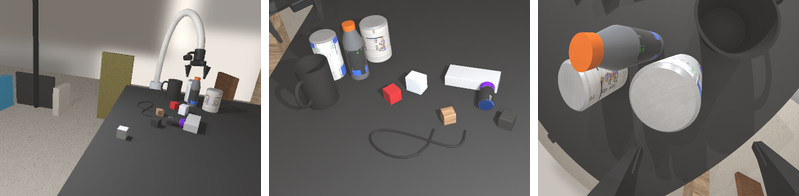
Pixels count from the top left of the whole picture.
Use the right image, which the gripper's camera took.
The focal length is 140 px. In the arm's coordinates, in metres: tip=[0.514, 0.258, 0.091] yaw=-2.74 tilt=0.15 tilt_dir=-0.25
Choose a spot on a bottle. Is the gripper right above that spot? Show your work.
Bottle: at (614, 48)
Going straight down, the gripper lands at: (701, 97)
Error right in the picture ≈ -0.070 m
Error up in the picture ≈ 0.089 m
Picture right, in the arm's axes = (cos(yaw), sin(yaw)) = (cos(-2.74), sin(-2.74)) = (-0.920, -0.391)
Picture up, in the arm's axes = (-sin(yaw), cos(yaw)) = (0.391, -0.920)
Move = error right * picture right + error up * picture up = -0.070 * (-0.920, -0.391) + 0.089 * (0.391, -0.920) = (0.099, -0.055) m
New position = tip + move = (0.514, 0.258) + (0.099, -0.055) = (0.613, 0.203) m
Distance to move = sqrt(0.099^2 + (-0.055)^2) = 0.113 m
Lined up (within 0.02 m)? 0.113 >= 0.02, so no
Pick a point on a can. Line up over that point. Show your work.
Can: at (667, 93)
Going straight down, the gripper lands at: (701, 97)
Error right in the picture ≈ -0.026 m
Error up in the picture ≈ 0.050 m
Picture right, in the arm's axes = (cos(yaw), sin(yaw)) = (cos(-2.74), sin(-2.74)) = (-0.920, -0.391)
Picture up, in the arm's axes = (-sin(yaw), cos(yaw)) = (0.391, -0.920)
Move = error right * picture right + error up * picture up = -0.026 * (-0.920, -0.391) + 0.050 * (0.391, -0.920) = (0.043, -0.036) m
New position = tip + move = (0.514, 0.258) + (0.043, -0.036) = (0.557, 0.222) m
Distance to move = sqrt(0.043^2 + (-0.036)^2) = 0.056 m
Lined up before moving (within 0.02 m)? 0.056 >= 0.02, so no
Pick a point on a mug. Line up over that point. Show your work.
Mug: at (738, 26)
Going straight down, the gripper lands at: (701, 97)
Error right in the picture ≈ 0.057 m
Error up in the picture ≈ 0.122 m
Picture right, in the arm's axes = (cos(yaw), sin(yaw)) = (cos(-2.74), sin(-2.74)) = (-0.920, -0.391)
Picture up, in the arm's axes = (-sin(yaw), cos(yaw)) = (0.391, -0.920)
Move = error right * picture right + error up * picture up = 0.057 * (-0.920, -0.391) + 0.122 * (0.391, -0.920) = (-0.005, -0.135) m
New position = tip + move = (0.514, 0.258) + (-0.005, -0.135) = (0.509, 0.123) m
Distance to move = sqrt((-0.005)^2 + (-0.135)^2) = 0.135 m
Lined up before moving (within 0.02 m)? 0.135 >= 0.02, so no
